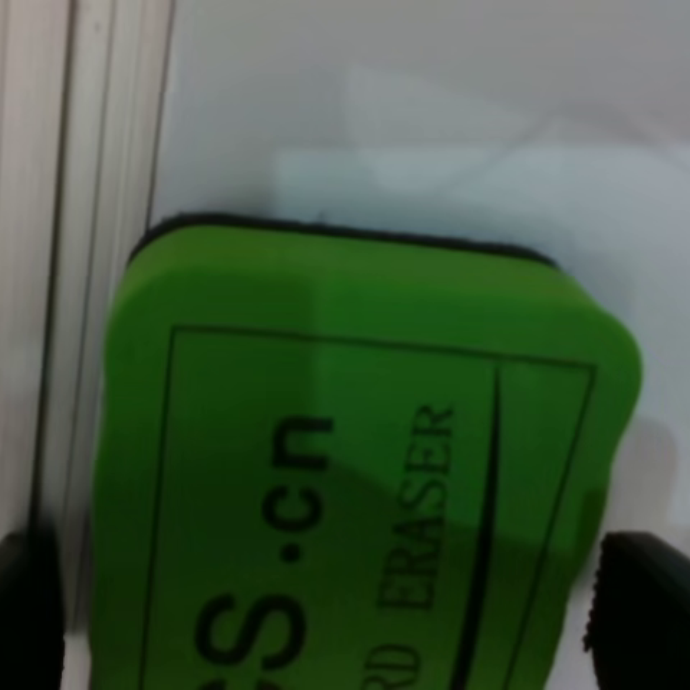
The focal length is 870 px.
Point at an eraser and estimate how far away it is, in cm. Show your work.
Location: (357, 473)
Endpoints: (97, 446), (605, 494)
Size in the image = sqrt((605 - 97)^2 + (494 - 446)^2) = 510 px
Real size ≈ 5.4 cm
Distance from the camera = focal length * real size / size in the image = 870 * 5.4 / 510 = 9.2 cm
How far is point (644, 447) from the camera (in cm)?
11.5
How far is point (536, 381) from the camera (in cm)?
9.0
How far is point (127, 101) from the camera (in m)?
0.093
